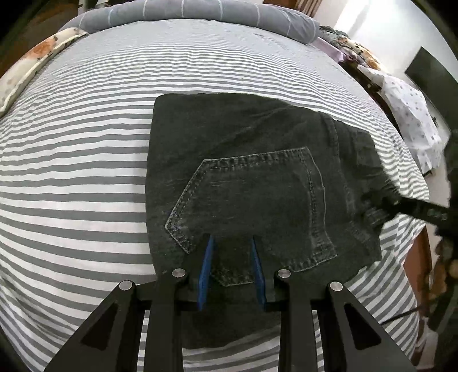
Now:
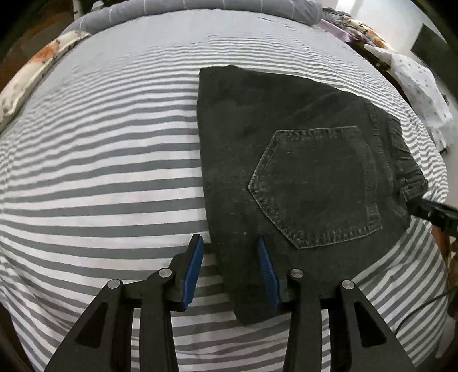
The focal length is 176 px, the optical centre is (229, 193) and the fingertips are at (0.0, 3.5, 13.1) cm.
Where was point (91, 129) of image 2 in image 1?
[68, 150]
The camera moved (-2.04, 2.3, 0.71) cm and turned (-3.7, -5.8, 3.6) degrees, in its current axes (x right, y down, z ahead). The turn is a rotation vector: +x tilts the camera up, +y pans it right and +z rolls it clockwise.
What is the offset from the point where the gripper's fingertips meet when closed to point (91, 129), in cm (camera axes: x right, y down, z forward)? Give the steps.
In image 1: (68, 150)
Lens distortion: too large to triangulate
Depth ≈ 14.0 cm
Right of the camera ≈ -15.2 cm
Down from the camera ≈ -7.1 cm
Offset = (right, down, depth) - fingertips = (-15.2, -7.1, 14.0) - (0.0, 3.5, 13.1) = (-15.2, -10.6, 0.9) cm
Would closing now pinch that exact spot? no
